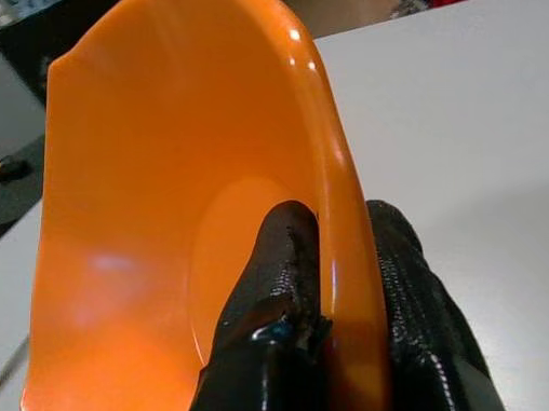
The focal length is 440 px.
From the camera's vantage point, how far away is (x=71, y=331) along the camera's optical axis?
7.62 inches

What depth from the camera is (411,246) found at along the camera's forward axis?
0.232 ft

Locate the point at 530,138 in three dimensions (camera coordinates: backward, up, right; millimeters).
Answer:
(-320, 50, 192)

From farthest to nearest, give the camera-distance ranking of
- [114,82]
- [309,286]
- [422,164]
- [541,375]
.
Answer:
[422,164] > [541,375] > [114,82] > [309,286]

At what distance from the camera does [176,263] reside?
0.629ft

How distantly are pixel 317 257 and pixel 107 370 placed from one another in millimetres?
153

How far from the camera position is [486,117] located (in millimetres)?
361

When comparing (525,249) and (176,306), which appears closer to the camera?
(176,306)

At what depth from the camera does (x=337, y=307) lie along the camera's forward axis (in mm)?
62

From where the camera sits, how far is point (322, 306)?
63 mm

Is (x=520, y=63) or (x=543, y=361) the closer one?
(x=543, y=361)

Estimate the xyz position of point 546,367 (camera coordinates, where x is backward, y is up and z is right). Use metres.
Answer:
(-0.204, -0.076, 0.127)

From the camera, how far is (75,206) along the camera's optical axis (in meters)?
0.189

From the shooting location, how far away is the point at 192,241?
187mm

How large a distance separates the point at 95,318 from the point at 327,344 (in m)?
0.160

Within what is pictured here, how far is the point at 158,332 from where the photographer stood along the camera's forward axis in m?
0.192

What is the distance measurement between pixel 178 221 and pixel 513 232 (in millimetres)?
202

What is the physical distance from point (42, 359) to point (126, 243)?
2.30 inches

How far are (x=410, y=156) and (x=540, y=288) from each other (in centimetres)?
16.0

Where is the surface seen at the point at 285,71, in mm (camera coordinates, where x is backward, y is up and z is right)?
(-72, 22, 2)

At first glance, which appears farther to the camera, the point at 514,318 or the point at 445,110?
the point at 445,110

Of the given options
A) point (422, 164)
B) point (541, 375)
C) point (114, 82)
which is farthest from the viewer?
point (422, 164)

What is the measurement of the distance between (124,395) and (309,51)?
0.167 m
